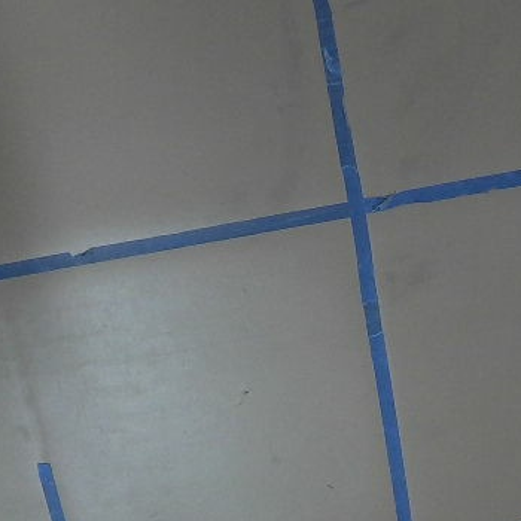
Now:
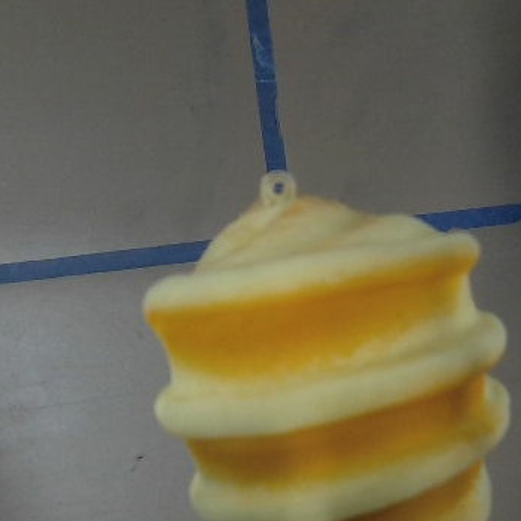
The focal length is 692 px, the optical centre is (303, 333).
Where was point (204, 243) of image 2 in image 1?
[292, 213]
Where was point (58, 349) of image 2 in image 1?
[182, 304]
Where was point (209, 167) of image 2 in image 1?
[293, 153]
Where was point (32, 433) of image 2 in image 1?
[163, 374]
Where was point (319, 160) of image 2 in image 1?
[379, 141]
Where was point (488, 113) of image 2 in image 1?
[515, 93]
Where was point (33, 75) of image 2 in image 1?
[161, 93]
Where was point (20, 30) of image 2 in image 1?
[151, 61]
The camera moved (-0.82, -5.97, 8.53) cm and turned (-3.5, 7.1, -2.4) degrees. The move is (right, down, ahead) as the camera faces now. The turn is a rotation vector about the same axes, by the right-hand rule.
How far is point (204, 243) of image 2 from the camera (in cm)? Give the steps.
Same point in image 1: (292, 213)
Lens distortion: small
With the camera's turn undone = (292, 213) rotated by (3.5, -7.1, 2.4) degrees = (211, 165)
Shift in y = 165 - 243 = -78 px
Pixels from centre = 165 - 333 = -168 px
Depth = (focal length × move down - pixels from centre × move ahead) / shift = (692 × (-5.97) - (-168) × 8.53) / (-78) = (-4131.24 - (-1433.04)) / (-78) = -2698.2 / (-78) = 34.6 cm
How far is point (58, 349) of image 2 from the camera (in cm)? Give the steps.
Same point in image 1: (182, 304)
Lens distortion: small
With the camera's turn undone = (182, 304) rotated by (3.5, -7.1, 2.4) degrees = (93, 253)
Shift in y = 253 - 349 = -96 px
Pixels from centre = 253 - 333 = -80 px
Depth = (focal length × move down - pixels from centre × move ahead) / shift = (692 × (-5.97) - (-80) × 8.53) / (-96) = (-4131.24 - (-682.4)) / (-96) = -3448.84 / (-96) = 35.9 cm
